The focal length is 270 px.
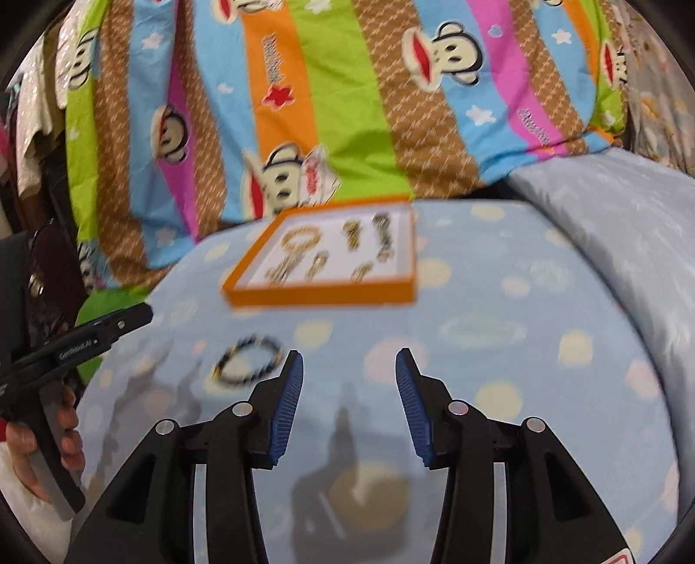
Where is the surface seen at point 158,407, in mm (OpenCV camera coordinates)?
(-197, 120, 207)

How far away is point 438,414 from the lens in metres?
0.07

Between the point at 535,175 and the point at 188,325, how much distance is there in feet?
1.88

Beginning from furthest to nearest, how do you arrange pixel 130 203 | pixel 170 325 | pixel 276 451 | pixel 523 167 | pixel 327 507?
1. pixel 130 203
2. pixel 523 167
3. pixel 170 325
4. pixel 327 507
5. pixel 276 451

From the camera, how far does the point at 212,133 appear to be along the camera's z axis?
0.52m

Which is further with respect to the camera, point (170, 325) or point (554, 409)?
point (170, 325)

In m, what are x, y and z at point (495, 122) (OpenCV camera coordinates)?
(0.308, -0.358, 0.422)

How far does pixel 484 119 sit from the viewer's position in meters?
0.43

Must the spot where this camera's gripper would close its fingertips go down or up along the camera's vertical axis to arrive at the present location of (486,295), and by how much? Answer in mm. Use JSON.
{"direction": "up", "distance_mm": 33}

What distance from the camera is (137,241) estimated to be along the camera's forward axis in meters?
0.52

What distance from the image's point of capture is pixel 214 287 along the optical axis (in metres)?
0.35

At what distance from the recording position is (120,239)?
0.50m

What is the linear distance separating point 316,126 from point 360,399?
0.53m

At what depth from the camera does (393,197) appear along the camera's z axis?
1.260 feet

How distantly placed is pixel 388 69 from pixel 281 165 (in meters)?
0.33

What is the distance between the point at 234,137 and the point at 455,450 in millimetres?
632

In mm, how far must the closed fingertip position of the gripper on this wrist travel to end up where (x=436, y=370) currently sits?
90

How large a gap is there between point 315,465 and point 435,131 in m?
0.56

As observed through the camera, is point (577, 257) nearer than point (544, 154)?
Yes

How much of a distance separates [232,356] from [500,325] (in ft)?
0.82

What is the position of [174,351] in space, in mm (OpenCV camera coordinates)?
(-209, 71, 267)

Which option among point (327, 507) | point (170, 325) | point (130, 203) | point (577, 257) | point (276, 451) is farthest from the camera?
point (130, 203)

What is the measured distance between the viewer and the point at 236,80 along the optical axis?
43.8cm

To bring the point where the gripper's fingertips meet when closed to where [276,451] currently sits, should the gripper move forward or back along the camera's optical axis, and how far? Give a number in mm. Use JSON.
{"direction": "back", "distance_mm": 62}

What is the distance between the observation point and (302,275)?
1.053ft

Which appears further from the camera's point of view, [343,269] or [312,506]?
[343,269]

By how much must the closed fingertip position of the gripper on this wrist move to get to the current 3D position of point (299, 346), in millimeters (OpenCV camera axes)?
(-45, 13, 105)
